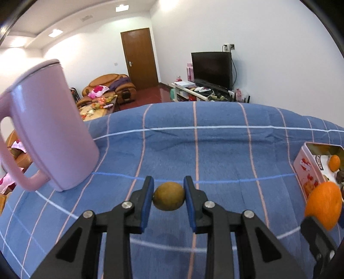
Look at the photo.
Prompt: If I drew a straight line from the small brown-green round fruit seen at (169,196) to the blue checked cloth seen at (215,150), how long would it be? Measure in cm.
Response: 12.7

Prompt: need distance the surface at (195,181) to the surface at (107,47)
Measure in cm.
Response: 428.9

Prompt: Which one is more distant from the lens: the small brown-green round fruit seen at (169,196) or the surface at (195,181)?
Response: surface at (195,181)

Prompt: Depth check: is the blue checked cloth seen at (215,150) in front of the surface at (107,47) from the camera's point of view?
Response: Yep.

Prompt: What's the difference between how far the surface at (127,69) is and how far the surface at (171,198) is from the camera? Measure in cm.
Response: 326.1

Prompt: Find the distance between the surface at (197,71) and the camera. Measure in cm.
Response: 165.2

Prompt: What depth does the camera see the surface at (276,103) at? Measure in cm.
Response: 85.4

